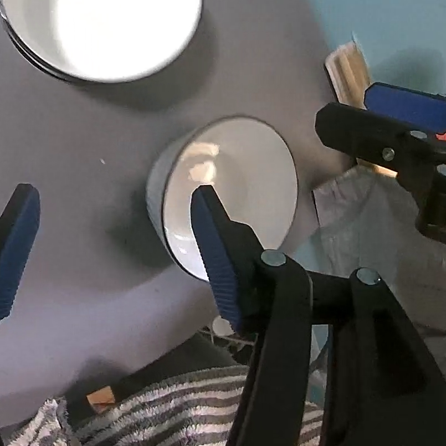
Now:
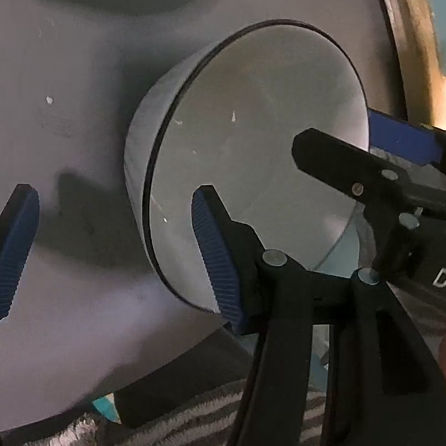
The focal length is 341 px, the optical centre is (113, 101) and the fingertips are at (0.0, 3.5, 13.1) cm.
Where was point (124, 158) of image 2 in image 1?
[145, 194]
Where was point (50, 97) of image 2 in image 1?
[103, 159]
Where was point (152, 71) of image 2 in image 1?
[163, 142]
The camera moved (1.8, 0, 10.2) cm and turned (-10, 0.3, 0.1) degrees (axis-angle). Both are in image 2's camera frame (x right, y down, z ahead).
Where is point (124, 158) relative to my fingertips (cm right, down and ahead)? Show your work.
In image 1: (145, 194)
Lens distortion: too large to triangulate
Depth by eye ≈ 13.7 cm
Right of the camera = (x - centre x) * depth / focal length = (124 - 113) * 13.7 / 341 = 0.4 cm
Down from the camera = (y - centre y) * depth / focal length = (158 - 101) * 13.7 / 341 = 2.3 cm
From the fingertips = (right, down, depth) - fingertips = (0.4, 2.3, 13.7) - (0.0, 3.5, 13.1) = (0.4, -1.2, 0.6) cm
Is that point where the fingertips would close? maybe
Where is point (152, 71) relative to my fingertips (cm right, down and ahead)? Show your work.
In image 1: (163, 142)
Lens distortion: too large to triangulate
Depth by eye ≈ 14.1 cm
Right of the camera = (x - centre x) * depth / focal length = (152 - 113) * 14.1 / 341 = 1.6 cm
Down from the camera = (y - centre y) * depth / focal length = (71 - 101) * 14.1 / 341 = -1.2 cm
From the fingertips = (right, down, depth) - fingertips = (1.6, -1.2, 14.1) - (0.0, 3.5, 13.1) = (1.6, -4.7, 1.0) cm
Is that point where the fingertips would close? no
